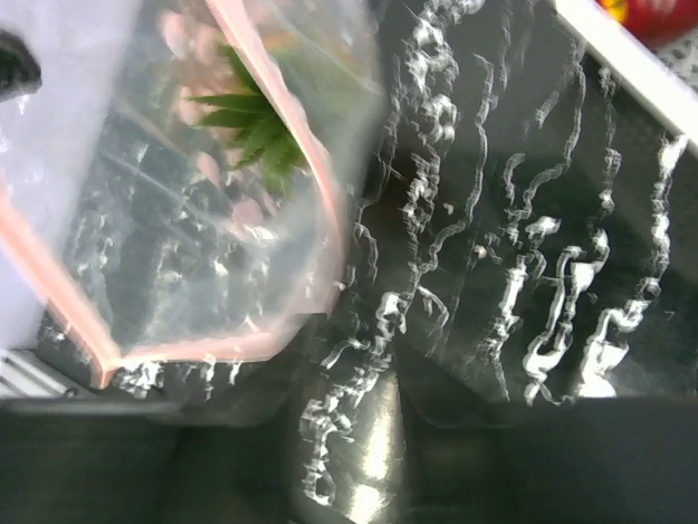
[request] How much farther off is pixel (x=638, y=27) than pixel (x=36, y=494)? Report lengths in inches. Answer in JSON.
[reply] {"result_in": 10.5}
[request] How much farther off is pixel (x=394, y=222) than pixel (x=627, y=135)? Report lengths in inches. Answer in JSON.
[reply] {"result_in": 3.0}
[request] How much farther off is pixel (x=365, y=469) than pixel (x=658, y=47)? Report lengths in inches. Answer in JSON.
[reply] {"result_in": 2.9}
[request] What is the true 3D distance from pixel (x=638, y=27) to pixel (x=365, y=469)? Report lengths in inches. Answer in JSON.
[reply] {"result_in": 15.7}
